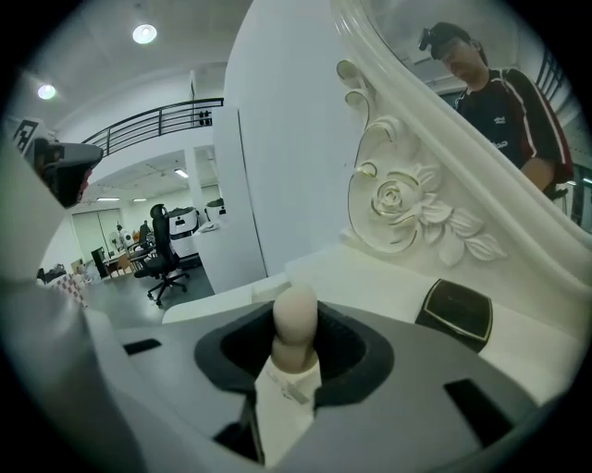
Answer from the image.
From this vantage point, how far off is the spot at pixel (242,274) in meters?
roughly 1.38 meters
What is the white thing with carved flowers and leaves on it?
An ornate mirror frame
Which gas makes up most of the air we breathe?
Nitrogen
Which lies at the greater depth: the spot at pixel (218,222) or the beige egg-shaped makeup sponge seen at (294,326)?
the spot at pixel (218,222)
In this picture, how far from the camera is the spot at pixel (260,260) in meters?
roughly 1.43 meters
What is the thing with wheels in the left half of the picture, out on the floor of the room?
It is a black office chair with a high back.
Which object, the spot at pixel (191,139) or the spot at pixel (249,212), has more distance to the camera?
the spot at pixel (191,139)
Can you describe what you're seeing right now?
I see a gripper around a small beige rounded object on a white surface, beside an ornate mirror reflecting a person, with a large office-like room behind.
